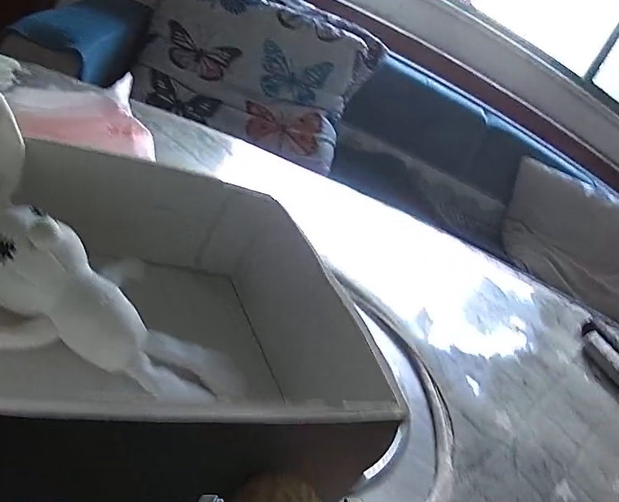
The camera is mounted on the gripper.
Distance of the pink packet near (82,122) from the lens? In meters, please. A rough figure will do. Digits only. -> 0.36
The table near (521,377) or the white plush rabbit near (64,280): which one is farther away from the camera? -> table
Estimate the distance from the camera to the spot at (459,188). In meters, please. A rough figure will do. Digits only. -> 1.98
What depth would a depth sensor at the camera report for the spot at (78,424)? In meters, please. A rough figure will do. Digits only. -> 0.17
